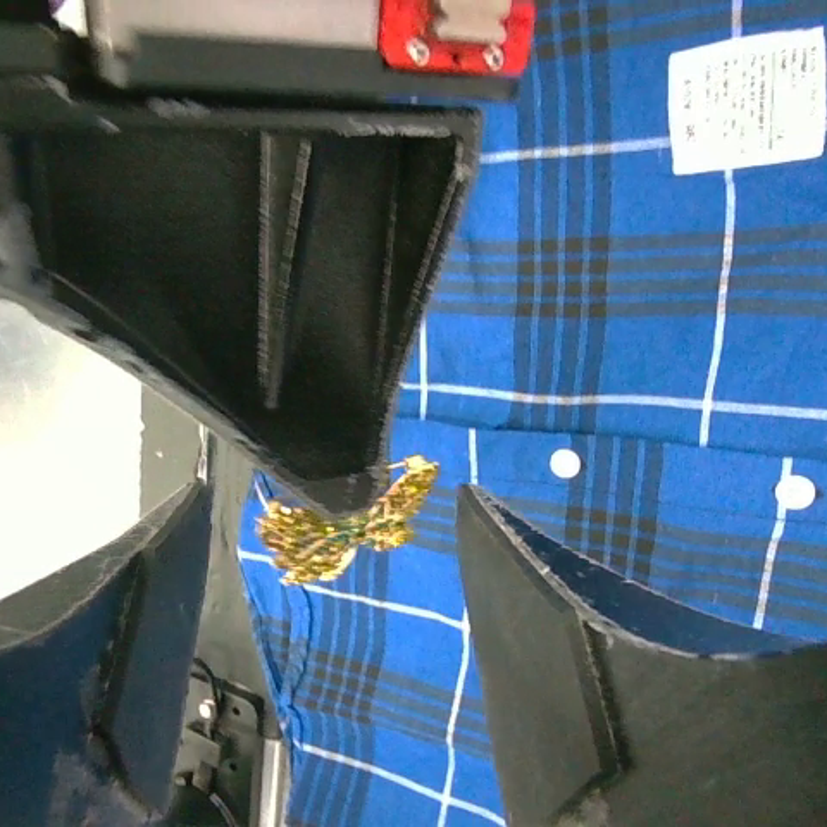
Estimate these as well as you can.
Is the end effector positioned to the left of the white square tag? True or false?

True.

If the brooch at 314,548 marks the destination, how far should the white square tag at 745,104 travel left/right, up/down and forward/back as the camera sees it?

0.155 metres left, 0.144 metres down, 0.096 metres back.

